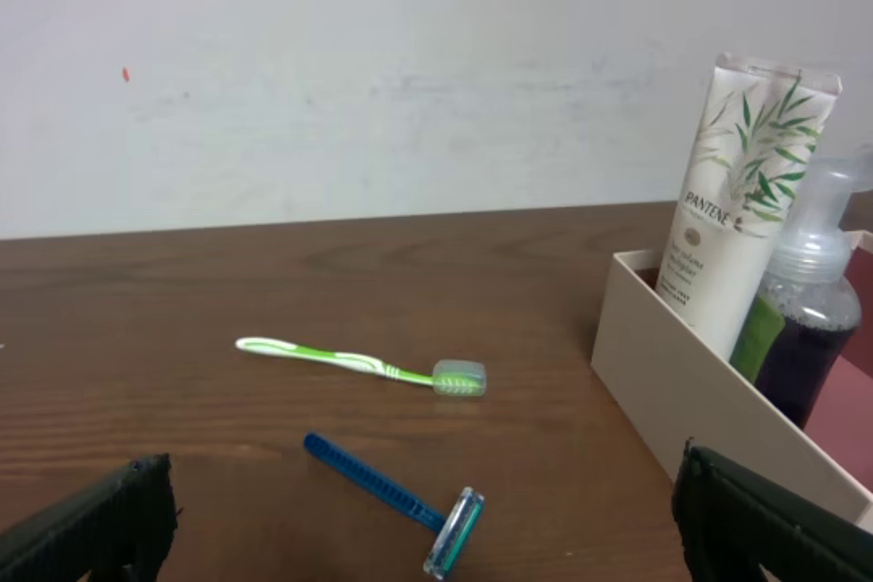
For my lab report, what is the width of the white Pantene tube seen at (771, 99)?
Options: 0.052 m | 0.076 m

0.052 m

